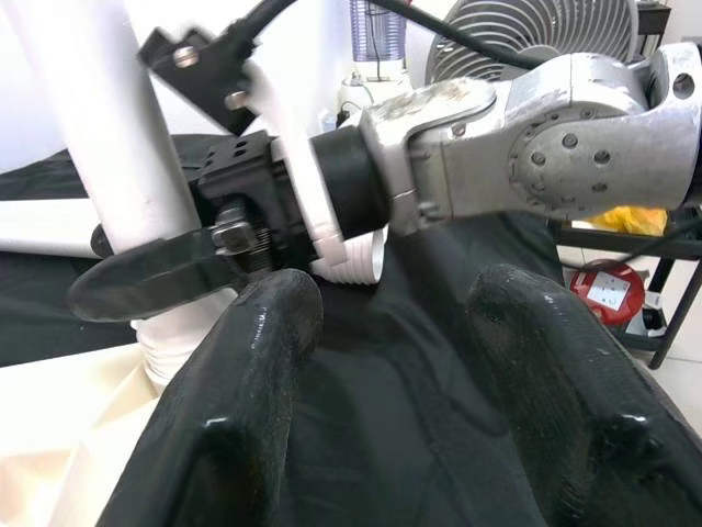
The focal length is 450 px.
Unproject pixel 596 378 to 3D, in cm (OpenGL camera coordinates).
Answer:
(3.3, -1.6, -5.9)

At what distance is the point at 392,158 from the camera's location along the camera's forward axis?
0.572ft

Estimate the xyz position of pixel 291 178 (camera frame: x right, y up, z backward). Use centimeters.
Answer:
(-2.4, 3.3, -17.1)

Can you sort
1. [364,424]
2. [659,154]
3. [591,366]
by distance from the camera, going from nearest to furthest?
[591,366] < [659,154] < [364,424]

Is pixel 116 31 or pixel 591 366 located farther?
pixel 116 31

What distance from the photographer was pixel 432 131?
0.570 feet

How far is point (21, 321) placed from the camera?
280mm

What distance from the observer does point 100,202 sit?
180mm

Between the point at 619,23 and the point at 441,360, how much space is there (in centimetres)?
41.6

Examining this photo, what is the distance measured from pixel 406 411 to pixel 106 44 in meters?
0.20

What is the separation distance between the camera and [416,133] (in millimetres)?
175

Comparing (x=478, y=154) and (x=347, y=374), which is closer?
(x=478, y=154)

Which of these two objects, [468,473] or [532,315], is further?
[468,473]

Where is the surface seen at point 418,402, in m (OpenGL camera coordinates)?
(0.033, -0.070, -0.219)

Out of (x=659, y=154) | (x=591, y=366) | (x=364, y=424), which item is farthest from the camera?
(x=364, y=424)

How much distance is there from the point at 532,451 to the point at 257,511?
45 millimetres

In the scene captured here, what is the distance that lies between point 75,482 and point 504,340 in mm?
167

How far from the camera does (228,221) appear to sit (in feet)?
0.54

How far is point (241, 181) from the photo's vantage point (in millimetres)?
172

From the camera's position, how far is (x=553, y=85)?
0.16m

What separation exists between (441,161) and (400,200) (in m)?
0.02

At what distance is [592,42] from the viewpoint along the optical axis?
461mm

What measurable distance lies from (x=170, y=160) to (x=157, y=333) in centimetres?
7.3
